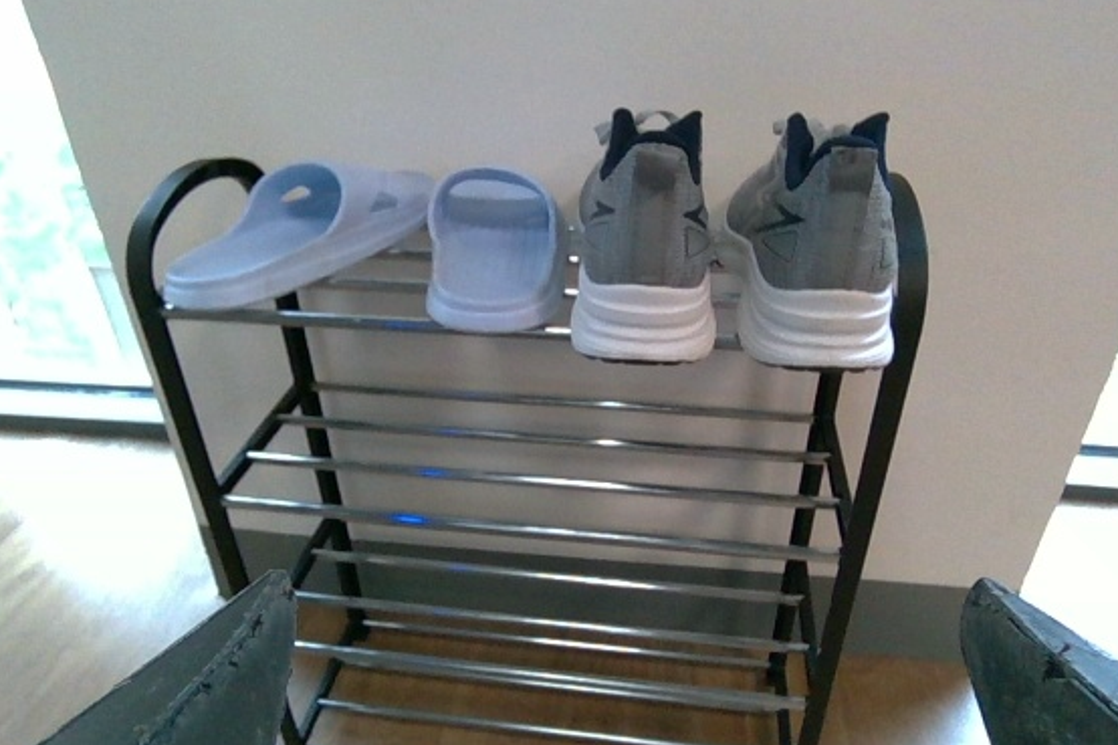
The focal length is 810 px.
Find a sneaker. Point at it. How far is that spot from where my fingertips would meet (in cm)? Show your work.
Where the fingertips would meet: at (626, 599), depth: about 10.0 cm
Sneaker: at (808, 237), depth: about 40.8 cm
Ahead = object depth - fingertip depth = 40.8 - 10.0 = 30.8 cm
Right of the fingertips: about 11.6 cm
Down from the fingertips: about -11.5 cm
Distance = sqrt(ahead^2 + right^2 + down^2) = sqrt(30.8^2 + 11.6^2 + (-11.5)^2) = 34.9 cm
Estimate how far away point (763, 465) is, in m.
0.797
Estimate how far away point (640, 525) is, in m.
0.845
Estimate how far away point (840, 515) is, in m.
0.601
